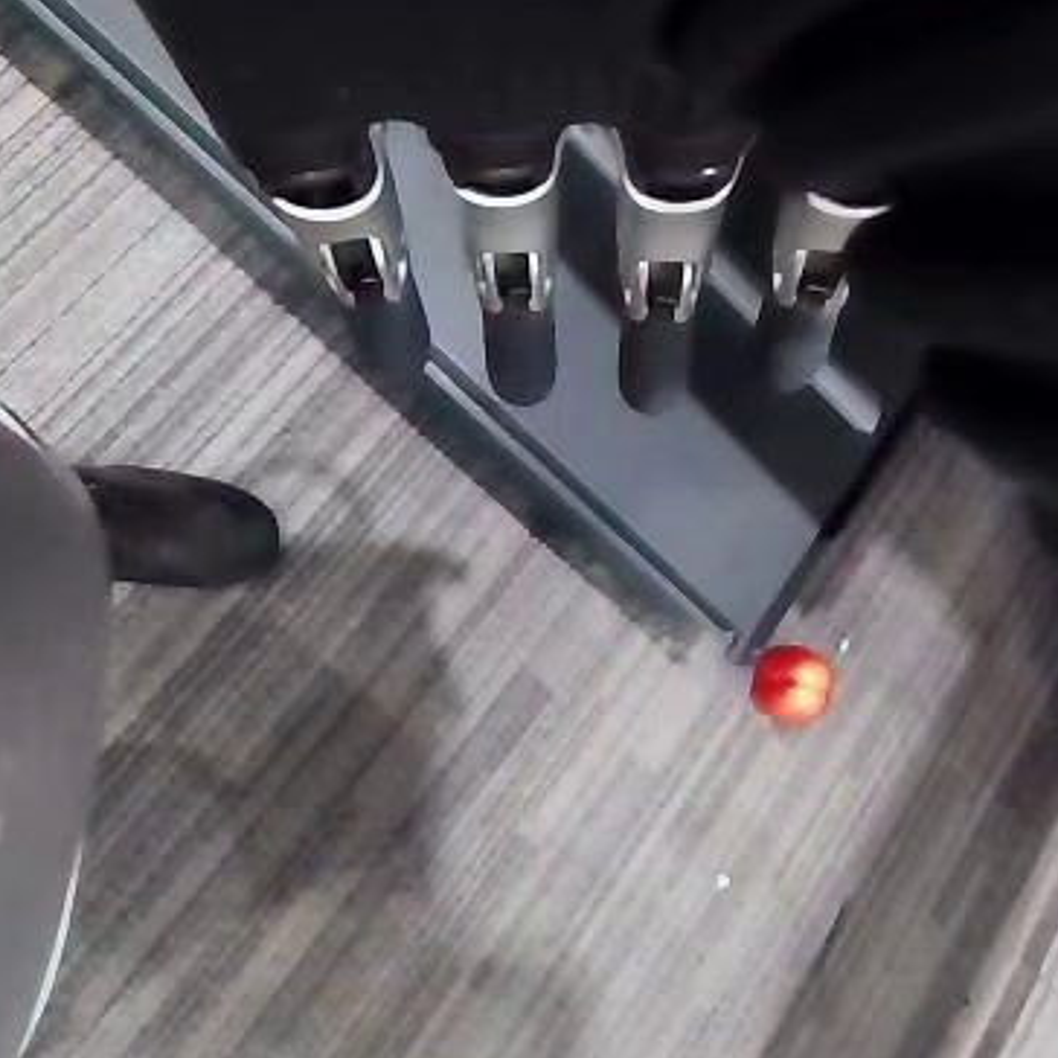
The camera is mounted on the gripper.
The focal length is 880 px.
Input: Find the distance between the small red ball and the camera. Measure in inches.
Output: Roughly 27.3 inches
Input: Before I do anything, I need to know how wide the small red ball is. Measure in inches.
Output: Roughly 2.5 inches
